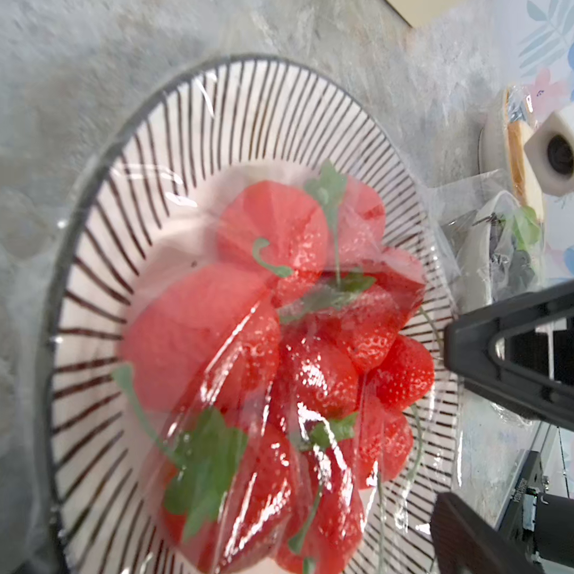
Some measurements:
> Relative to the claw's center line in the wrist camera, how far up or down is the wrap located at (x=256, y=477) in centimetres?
Up by 1.0 cm
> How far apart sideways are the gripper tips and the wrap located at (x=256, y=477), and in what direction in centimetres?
Left by 0.6 cm
